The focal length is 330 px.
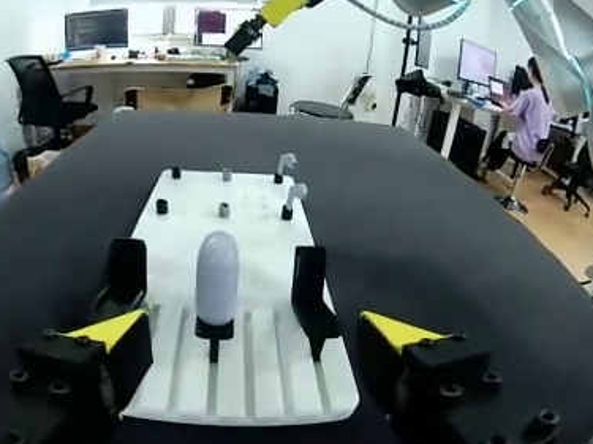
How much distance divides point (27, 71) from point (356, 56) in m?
2.636

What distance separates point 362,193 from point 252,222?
0.542ft

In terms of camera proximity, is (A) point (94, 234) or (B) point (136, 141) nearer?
(A) point (94, 234)

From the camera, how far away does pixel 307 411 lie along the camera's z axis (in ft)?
0.512

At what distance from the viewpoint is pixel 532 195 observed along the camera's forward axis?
2.746m

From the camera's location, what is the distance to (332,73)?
2.754m

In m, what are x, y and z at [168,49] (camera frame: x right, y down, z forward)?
(-0.958, -1.320, 2.169)

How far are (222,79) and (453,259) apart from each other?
2.195 meters

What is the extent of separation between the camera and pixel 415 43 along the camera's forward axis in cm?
212.0

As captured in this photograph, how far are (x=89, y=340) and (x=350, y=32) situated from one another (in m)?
3.083

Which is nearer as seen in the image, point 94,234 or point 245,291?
point 245,291

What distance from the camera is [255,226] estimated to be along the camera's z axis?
302 millimetres

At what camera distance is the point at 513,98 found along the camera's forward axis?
8.224ft

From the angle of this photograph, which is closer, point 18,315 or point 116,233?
point 18,315

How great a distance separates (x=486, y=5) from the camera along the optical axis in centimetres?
236.7

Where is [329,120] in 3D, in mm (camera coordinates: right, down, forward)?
(79, -227, 730)

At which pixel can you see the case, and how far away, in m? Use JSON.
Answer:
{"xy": [217, 277], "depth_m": 0.169}

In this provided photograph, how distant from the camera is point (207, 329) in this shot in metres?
0.165
